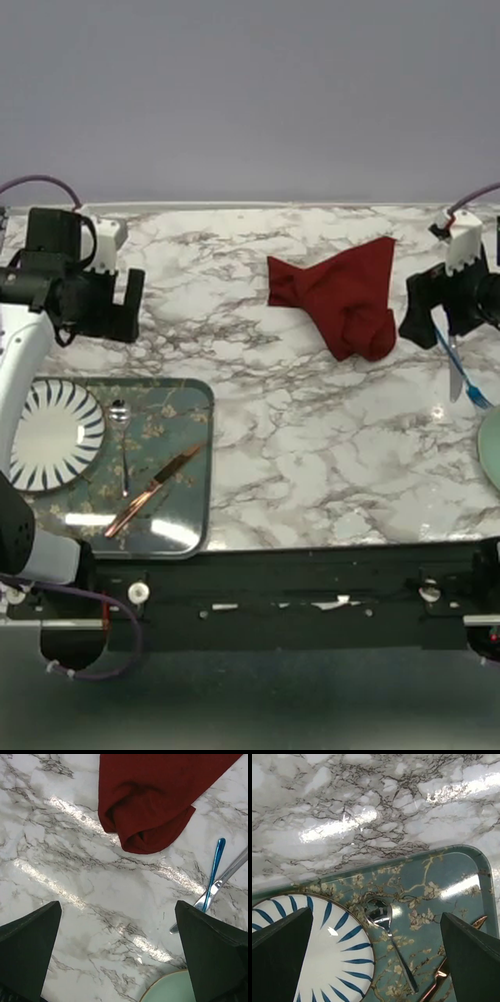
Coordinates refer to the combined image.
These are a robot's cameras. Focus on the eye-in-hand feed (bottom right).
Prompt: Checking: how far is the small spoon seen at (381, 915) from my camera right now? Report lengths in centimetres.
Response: 30.6 cm

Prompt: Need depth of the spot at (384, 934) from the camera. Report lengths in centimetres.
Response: 33.8 cm

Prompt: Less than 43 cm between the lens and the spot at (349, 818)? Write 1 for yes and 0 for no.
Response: 1

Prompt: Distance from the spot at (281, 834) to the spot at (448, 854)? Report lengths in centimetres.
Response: 22.3 cm

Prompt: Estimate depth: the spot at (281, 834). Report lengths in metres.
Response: 0.316 m

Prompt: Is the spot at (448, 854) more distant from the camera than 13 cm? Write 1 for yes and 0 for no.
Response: 1

